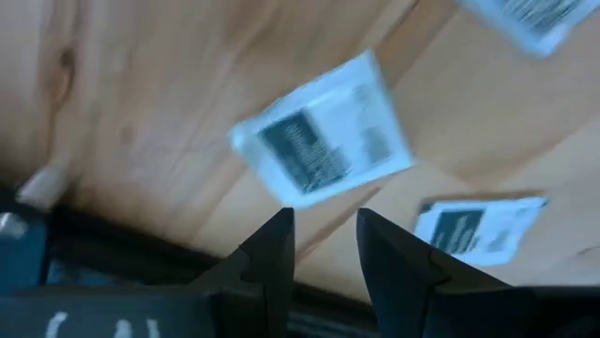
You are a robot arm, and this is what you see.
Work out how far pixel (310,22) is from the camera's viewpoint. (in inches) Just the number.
3.4
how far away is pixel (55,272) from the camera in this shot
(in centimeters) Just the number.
12.8
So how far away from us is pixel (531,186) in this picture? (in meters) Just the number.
0.132
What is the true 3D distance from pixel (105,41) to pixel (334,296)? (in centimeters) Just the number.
17.0
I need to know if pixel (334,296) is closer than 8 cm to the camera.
nope
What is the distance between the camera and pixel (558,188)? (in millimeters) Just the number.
133
